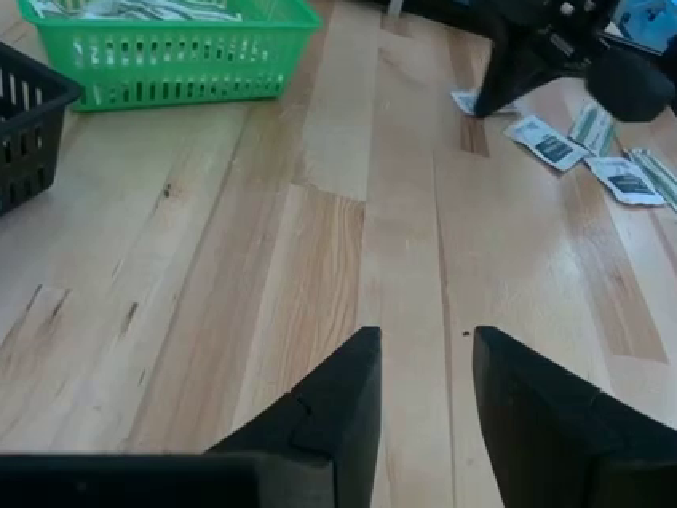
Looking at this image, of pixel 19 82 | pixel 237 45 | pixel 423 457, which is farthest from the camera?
pixel 237 45

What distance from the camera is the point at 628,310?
29.1 cm

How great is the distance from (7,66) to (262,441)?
237mm

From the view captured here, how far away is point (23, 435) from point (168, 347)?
0.180 feet

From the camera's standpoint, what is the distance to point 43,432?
182 mm

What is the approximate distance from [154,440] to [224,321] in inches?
2.22

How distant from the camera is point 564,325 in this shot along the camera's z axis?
27.2 centimetres

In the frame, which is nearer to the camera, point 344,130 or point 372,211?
point 372,211

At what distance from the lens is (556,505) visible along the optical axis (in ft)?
0.215

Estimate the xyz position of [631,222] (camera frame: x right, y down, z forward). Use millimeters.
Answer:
(212, -23, 356)

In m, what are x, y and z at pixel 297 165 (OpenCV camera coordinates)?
(-0.023, -0.052, 0.311)

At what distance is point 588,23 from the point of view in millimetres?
294

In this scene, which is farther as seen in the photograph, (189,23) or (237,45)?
(237,45)

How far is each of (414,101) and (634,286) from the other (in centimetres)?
20.7

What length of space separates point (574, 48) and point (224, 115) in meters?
0.215

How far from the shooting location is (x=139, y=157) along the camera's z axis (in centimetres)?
28.5

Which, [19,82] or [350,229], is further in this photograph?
[350,229]

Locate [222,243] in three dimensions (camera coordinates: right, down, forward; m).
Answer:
(-0.055, -0.005, 0.257)

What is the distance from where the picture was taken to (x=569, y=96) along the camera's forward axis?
0.476 m

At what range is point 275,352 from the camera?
0.222 meters

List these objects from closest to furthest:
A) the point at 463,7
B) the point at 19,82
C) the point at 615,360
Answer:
1. the point at 19,82
2. the point at 615,360
3. the point at 463,7

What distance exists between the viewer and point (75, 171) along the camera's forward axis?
0.267 meters

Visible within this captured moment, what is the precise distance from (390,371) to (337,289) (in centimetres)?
4.9
